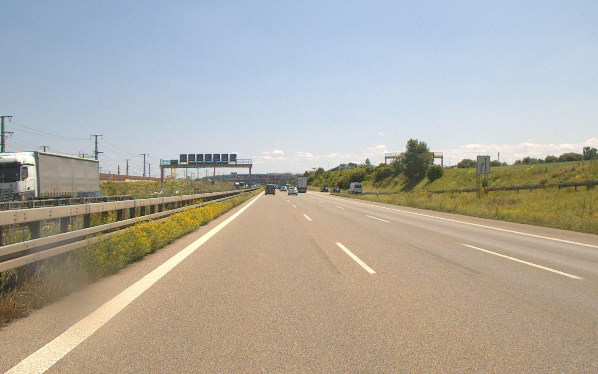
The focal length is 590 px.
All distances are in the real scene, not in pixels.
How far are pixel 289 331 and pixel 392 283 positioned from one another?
12.3 ft

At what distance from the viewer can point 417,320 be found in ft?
22.6

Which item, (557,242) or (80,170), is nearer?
(557,242)

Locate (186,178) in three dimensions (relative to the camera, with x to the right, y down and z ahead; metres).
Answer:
(-6.80, -0.51, 35.70)

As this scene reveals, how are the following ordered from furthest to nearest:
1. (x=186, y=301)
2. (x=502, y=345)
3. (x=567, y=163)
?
1. (x=567, y=163)
2. (x=186, y=301)
3. (x=502, y=345)

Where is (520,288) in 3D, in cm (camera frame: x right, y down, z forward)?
(343, 150, 929)

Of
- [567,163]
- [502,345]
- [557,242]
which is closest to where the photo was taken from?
[502,345]

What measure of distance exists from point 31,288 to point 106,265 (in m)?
1.77

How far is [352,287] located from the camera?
9230 millimetres

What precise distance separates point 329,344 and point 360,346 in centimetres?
33

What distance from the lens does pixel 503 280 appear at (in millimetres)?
10142

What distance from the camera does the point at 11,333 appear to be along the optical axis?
601 centimetres

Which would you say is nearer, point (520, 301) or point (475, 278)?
point (520, 301)

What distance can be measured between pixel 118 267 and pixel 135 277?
745mm

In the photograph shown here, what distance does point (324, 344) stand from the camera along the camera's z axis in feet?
19.1

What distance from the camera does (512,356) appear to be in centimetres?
544

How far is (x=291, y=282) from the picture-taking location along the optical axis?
31.3ft

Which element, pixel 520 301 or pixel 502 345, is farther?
pixel 520 301

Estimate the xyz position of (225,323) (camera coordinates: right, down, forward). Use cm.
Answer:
(-82, 145, 658)

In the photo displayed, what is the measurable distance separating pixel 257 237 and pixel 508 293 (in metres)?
10.2

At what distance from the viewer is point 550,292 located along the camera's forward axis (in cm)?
912

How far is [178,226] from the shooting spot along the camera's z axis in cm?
1727

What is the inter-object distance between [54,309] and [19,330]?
1.10m
